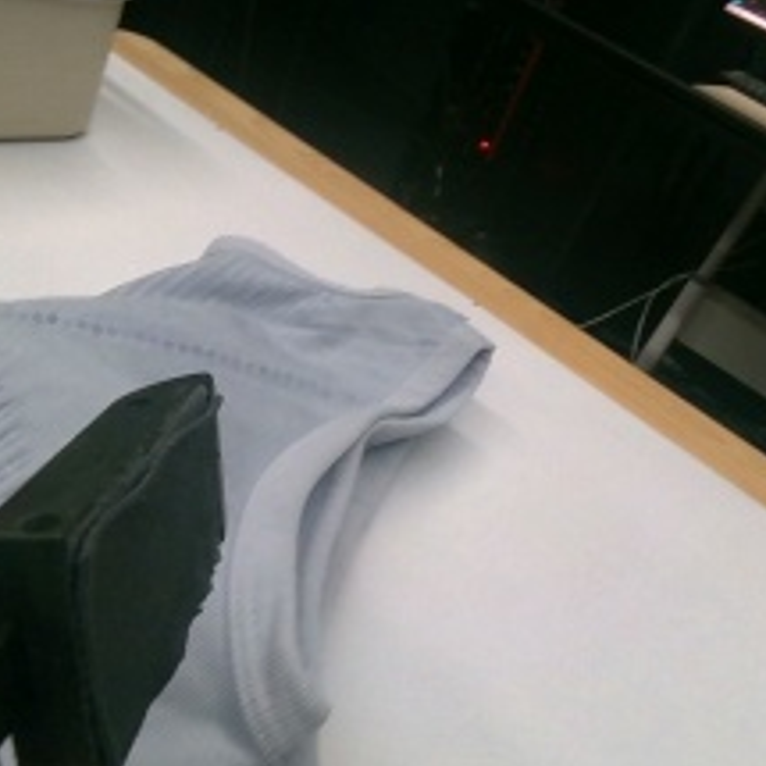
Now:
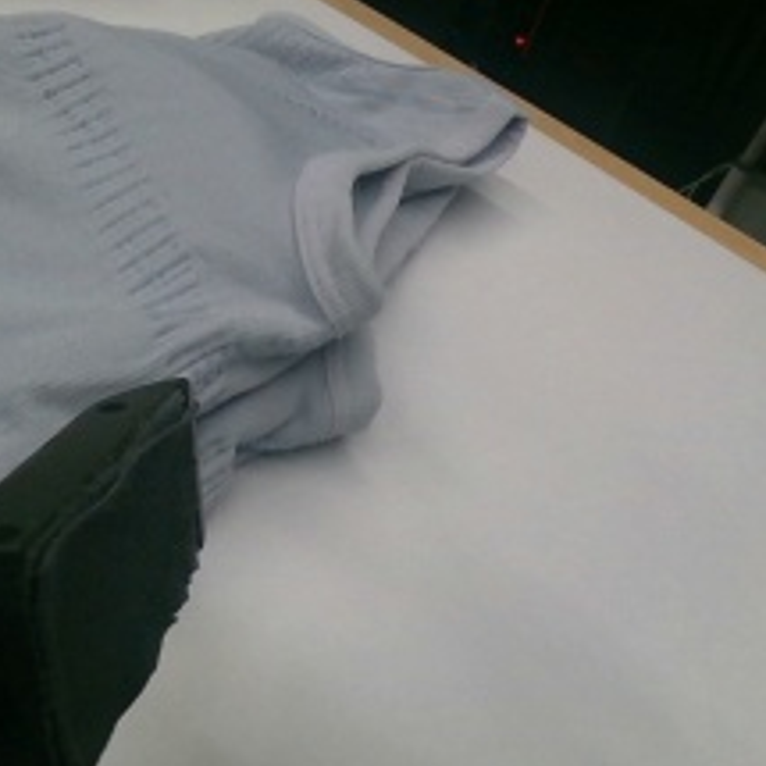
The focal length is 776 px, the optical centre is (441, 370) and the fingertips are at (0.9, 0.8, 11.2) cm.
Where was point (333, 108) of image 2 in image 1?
[286, 355]
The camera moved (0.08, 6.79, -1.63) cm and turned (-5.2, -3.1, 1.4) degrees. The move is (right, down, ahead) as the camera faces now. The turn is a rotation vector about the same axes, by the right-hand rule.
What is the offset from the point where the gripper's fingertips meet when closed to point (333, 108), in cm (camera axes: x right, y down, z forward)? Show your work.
In image 1: (286, 355)
Lens distortion: small
With the camera's turn undone = (286, 355) rotated by (5.2, 3.1, -1.4) degrees = (327, 288)
Disparity in y = 288 - 108 = 180 px
Pixels from centre = 288 - 370 = -82 px
Depth = (focal length · move down - pixels from centre · move ahead) / disparity = (776 · 6.79 - (-82) · (-1.63)) / 180 = (5269.04 - 133.66) / 180 = 5135.38 / 180 = 28.5 cm
Right of the camera = (x - centre x) · depth / focal length = (333 - 441) · 28.5 / 776 = -4.0 cm
Down from the camera = (y - centre y) · depth / focal length = (108 - 370) · 28.5 / 776 = -9.6 cm
From the fingertips = (right, down, depth) - fingertips = (-4.0, -9.6, 28.5) - (0.9, 0.8, 11.2) = (-4.9, -10.4, 17.3) cm
Between the fingers? no
